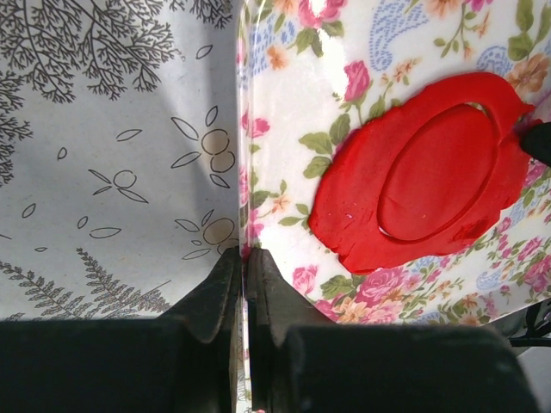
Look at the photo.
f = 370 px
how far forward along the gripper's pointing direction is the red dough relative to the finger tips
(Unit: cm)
In the pointing direction, the distance still to close between the jaws and the red dough is 3.4 cm.
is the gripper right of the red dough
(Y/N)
N
